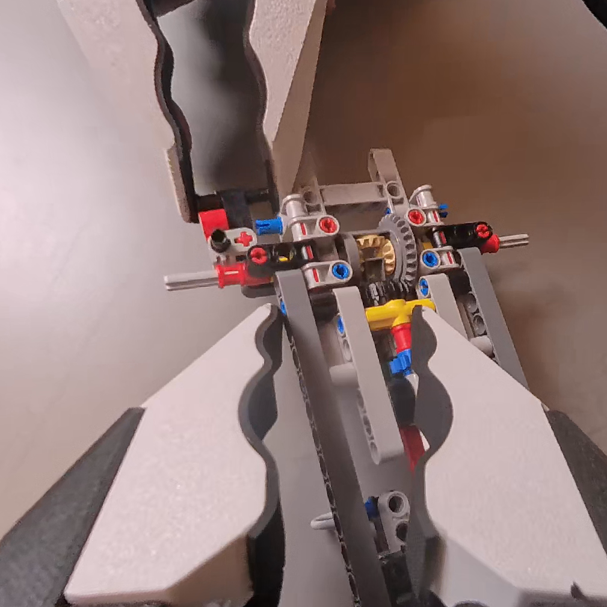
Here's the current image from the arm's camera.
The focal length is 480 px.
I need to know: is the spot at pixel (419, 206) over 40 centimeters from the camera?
no

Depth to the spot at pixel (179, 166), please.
around 15.6 centimeters

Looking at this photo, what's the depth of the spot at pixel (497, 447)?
around 8.0 centimeters

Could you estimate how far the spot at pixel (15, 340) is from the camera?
around 19.3 centimeters

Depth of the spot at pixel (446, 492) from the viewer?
around 7.2 centimeters

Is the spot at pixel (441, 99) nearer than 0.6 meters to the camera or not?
yes

